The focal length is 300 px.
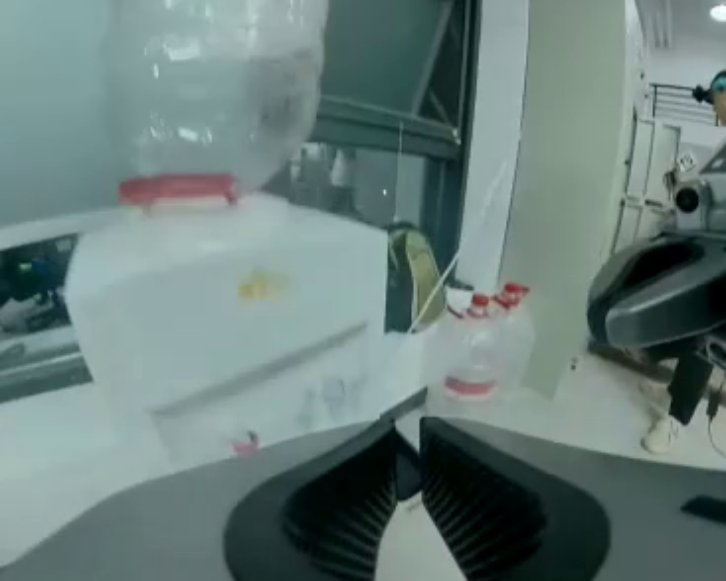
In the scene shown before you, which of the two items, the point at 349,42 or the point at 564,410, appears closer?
the point at 349,42

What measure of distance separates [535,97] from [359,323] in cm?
123.2

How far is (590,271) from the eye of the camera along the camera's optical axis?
3.115ft

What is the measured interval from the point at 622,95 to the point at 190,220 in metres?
1.287

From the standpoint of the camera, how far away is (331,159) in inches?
43.23

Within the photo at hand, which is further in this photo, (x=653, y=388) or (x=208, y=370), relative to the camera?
(x=653, y=388)

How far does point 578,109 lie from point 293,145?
113.2cm

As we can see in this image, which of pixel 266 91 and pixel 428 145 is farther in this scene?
pixel 428 145

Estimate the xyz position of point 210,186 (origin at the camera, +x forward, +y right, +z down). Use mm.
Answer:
(233, -129, -86)

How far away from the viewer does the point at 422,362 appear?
1102 millimetres

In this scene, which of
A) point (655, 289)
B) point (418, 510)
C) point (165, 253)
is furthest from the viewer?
point (418, 510)

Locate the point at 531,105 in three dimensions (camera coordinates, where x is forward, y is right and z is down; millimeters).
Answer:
(973, 668, -757)

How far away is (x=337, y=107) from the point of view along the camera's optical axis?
85.8 cm

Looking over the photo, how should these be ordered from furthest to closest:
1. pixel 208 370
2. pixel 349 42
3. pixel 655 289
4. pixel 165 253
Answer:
pixel 349 42
pixel 208 370
pixel 165 253
pixel 655 289

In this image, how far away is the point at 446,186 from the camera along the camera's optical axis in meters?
1.375

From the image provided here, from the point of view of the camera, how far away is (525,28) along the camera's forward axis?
87.4 cm

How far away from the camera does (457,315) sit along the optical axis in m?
0.946

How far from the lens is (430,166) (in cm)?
139.4

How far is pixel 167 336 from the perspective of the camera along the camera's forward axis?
7.42 inches

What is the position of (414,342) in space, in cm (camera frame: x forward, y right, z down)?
(103.6, 18.0, 18.7)

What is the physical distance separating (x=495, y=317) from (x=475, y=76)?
108.9 centimetres

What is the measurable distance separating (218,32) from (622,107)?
121.3 cm

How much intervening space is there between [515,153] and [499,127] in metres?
0.141
